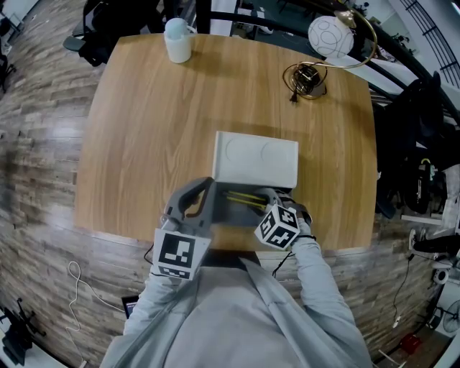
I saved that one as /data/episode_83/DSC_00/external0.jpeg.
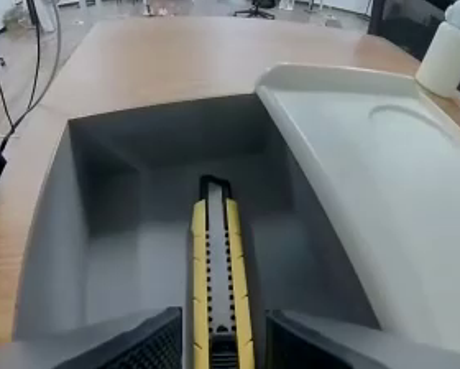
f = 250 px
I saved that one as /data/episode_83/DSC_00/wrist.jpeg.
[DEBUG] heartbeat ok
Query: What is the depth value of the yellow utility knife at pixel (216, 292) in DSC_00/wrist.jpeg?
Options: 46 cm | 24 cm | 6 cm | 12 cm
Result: 12 cm
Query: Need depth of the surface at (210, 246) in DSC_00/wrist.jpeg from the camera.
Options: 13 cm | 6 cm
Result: 13 cm
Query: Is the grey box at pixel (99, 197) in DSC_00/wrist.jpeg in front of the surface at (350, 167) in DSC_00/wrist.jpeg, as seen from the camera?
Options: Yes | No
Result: No
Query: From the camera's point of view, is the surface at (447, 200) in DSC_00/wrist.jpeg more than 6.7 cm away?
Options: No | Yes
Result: Yes
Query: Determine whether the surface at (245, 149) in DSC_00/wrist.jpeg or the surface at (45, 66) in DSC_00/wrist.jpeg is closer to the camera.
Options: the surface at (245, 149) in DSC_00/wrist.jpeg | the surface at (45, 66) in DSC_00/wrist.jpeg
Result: the surface at (245, 149) in DSC_00/wrist.jpeg
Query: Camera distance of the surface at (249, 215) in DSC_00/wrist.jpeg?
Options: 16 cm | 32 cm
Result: 16 cm
